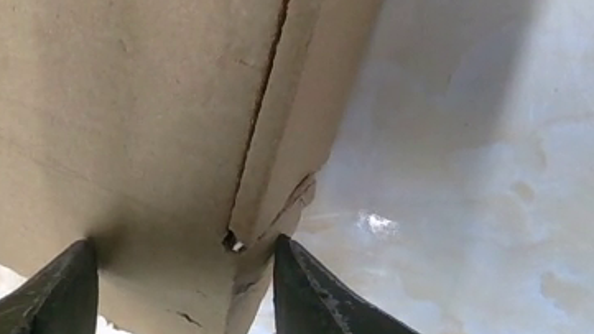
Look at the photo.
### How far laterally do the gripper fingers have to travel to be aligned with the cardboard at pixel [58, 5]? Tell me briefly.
About 23 millimetres to the left.

